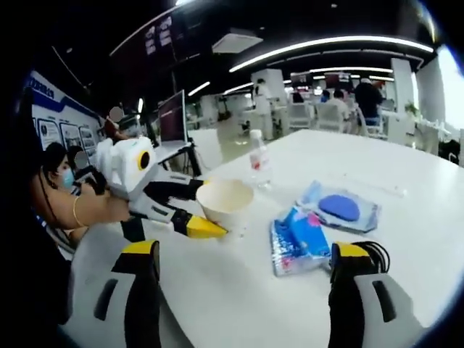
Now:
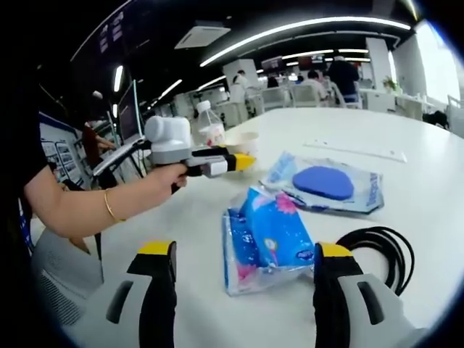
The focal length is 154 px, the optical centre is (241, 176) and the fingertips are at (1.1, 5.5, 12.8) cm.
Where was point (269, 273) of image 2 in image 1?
[306, 258]
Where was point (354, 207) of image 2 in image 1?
[357, 227]
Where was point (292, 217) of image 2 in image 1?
[317, 229]
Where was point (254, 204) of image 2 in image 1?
[294, 218]
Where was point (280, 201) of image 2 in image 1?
[310, 218]
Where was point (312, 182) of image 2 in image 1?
[332, 206]
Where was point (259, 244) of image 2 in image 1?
[297, 244]
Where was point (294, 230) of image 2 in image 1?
[318, 237]
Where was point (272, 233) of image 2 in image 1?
[305, 238]
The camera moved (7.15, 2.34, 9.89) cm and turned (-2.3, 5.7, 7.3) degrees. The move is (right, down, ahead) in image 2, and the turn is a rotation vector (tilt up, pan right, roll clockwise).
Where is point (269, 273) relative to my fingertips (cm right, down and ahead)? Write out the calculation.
In image 1: (306, 258)
Lens distortion: too large to triangulate
Depth by eye: about 11.2 cm
Right of the camera: about 2.4 cm
Down from the camera: about 8.4 cm
Offset = (right, down, depth) - fingertips = (2.4, 8.4, 11.2) - (1.1, 5.5, 12.8) = (1.3, 2.9, -1.6) cm
Between the fingers? no
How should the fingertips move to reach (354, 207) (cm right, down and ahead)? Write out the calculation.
In image 1: (357, 227)
Lens distortion: too large to triangulate
Depth by eye: about 16.7 cm
Right of the camera: about 15.5 cm
Down from the camera: about 4.4 cm
Offset = (right, down, depth) - fingertips = (15.5, 4.4, 16.7) - (1.1, 5.5, 12.8) = (14.4, -1.1, 3.9) cm
Between the fingers? no
